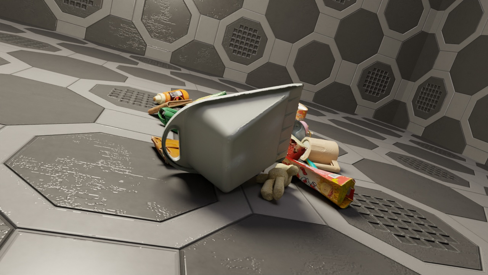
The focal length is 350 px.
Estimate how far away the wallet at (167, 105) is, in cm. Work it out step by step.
Edges: (147, 111), (191, 99)
Real span: about 14.9 cm
Span in pixels = sqrt((191 - 147)^2 + (111 - 99)^2) = 46 px
Depth = focal length * real span / span in pixels = 350 * 14.9 / 46 = 113.4 cm
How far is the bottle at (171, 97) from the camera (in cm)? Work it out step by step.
Edges: (152, 99), (188, 93)
Real span: about 13.8 cm
Span in pixels = sqrt((188 - 152)^2 + (99 - 93)^2) = 36 px
Depth = focal length * real span / span in pixels = 350 * 13.8 / 36 = 134.2 cm
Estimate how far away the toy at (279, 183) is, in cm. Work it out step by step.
Edges: (258, 175), (295, 175)
Real span: about 8.6 cm
Span in pixels = 295 - 258 = 37 px
Depth = focal length * real span / span in pixels = 350 * 8.6 / 37 = 81.4 cm
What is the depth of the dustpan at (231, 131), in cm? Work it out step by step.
Edges: (161, 150), (293, 125)
Real span: about 28.1 cm
Span in pixels = sqrt((293 - 161)^2 + (150 - 125)^2) = 134 px
Depth = focal length * real span / span in pixels = 350 * 28.1 / 134 = 73.4 cm
